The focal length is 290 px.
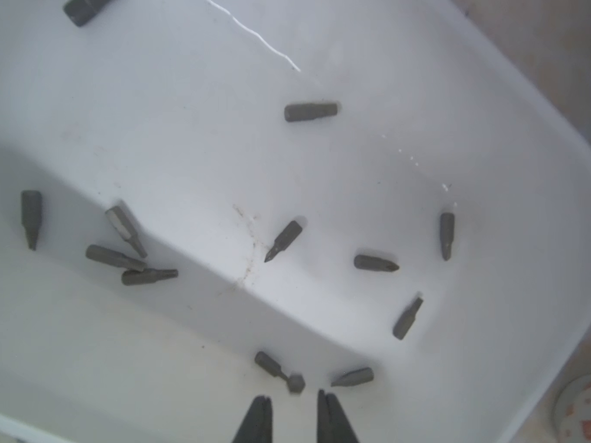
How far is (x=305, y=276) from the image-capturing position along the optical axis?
0.520 feet

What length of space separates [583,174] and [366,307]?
0.353ft

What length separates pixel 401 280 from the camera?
167 millimetres

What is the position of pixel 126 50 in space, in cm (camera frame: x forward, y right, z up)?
(13.0, -7.4, 7.0)

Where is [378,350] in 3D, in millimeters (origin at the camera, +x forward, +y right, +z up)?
(172, 49, -72)

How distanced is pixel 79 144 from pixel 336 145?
0.120m

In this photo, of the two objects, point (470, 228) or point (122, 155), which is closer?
point (122, 155)

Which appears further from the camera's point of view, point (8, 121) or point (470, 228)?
point (470, 228)

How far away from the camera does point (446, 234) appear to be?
163 mm

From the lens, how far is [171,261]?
14.7cm

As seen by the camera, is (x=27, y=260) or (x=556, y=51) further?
(x=556, y=51)

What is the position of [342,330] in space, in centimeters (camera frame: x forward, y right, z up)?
(16.6, 2.7, -5.9)

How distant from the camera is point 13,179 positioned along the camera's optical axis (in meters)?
0.133

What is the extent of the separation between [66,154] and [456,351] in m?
0.211

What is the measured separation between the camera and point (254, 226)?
15.0cm

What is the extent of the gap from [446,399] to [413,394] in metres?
0.022

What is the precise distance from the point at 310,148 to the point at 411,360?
13.4 centimetres

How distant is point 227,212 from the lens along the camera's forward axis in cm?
14.7

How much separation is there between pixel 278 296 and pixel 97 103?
121 millimetres

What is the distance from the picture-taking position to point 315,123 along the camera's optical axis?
14.6 cm

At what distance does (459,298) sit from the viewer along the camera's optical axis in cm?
16.7
